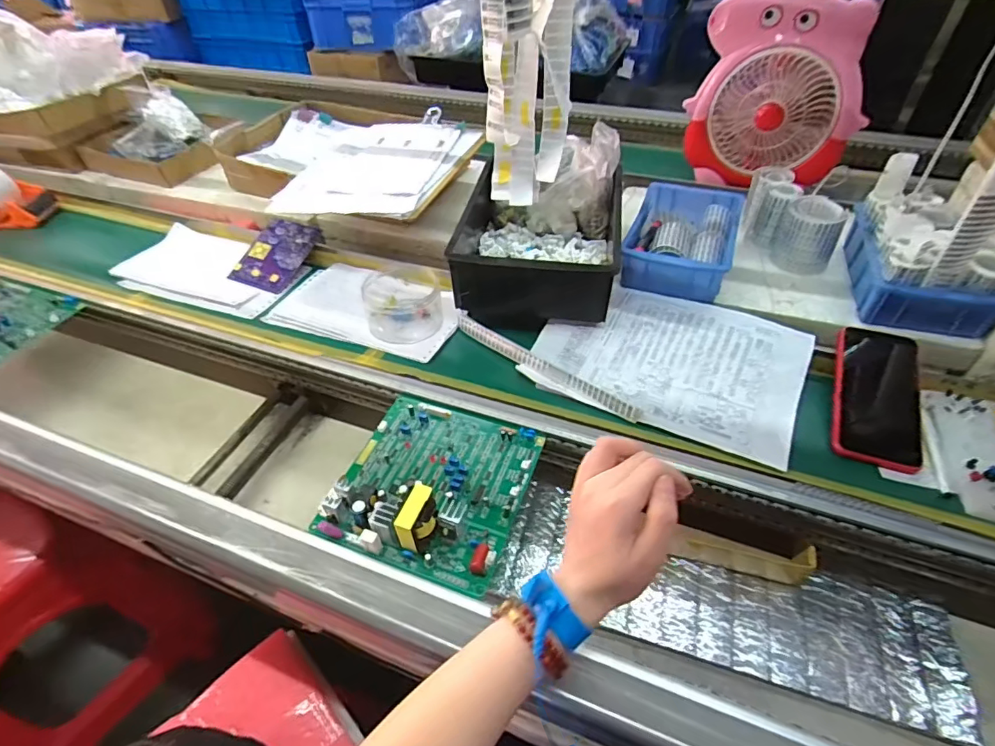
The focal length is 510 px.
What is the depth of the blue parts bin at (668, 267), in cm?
68.7
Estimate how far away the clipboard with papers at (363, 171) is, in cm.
75.6
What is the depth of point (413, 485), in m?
0.469
